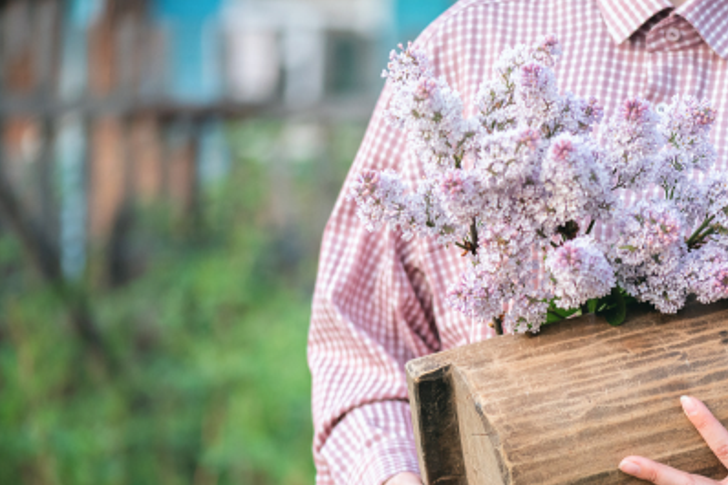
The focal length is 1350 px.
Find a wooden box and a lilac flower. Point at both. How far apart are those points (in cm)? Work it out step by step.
Wooden box: at (628, 392), depth: about 97.5 cm
Lilac flower: at (427, 110), depth: about 90.3 cm
Gap across the image: about 23.7 cm
Depth gap = 97.5 - 90.3 = 7.2 cm
Distance = sqrt(gap across the image^2 + depth gap^2) = sqrt(23.7^2 + 7.2^2) = 24.8 cm
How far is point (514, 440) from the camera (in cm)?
95.8
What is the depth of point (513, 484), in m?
0.958
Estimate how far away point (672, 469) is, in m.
0.970
